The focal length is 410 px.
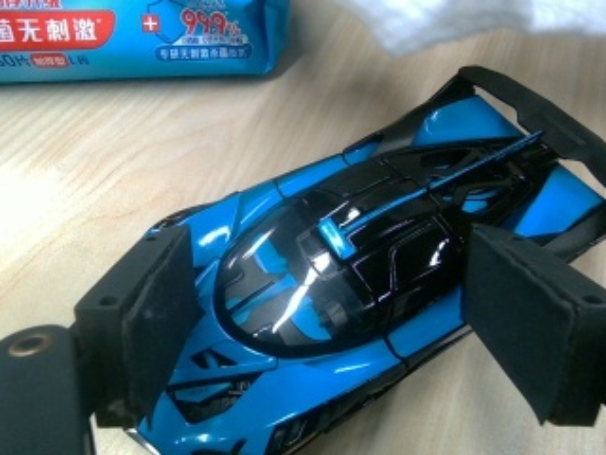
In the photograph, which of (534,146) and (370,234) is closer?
(370,234)

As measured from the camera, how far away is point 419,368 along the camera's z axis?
117mm

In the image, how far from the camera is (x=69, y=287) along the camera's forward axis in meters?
0.12

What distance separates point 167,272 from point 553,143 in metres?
0.12

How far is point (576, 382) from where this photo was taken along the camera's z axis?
64 mm

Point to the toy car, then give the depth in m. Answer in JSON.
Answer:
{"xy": [362, 275], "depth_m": 0.097}

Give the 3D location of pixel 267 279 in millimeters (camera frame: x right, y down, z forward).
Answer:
(-9, 13, 102)

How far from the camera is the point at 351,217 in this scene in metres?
0.10

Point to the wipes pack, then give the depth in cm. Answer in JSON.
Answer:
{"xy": [86, 38], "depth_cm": 15.6}

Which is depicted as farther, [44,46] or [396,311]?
[44,46]

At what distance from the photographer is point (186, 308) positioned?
8.4 centimetres

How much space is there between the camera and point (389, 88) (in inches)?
7.25

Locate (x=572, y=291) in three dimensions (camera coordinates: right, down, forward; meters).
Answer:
(0.042, 0.010, 0.064)

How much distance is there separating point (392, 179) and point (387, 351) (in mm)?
45

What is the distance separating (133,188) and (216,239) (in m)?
0.06

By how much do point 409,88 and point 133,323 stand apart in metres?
0.16

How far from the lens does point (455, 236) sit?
10.3 centimetres

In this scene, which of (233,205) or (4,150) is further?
(4,150)

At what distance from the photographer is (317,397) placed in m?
0.09
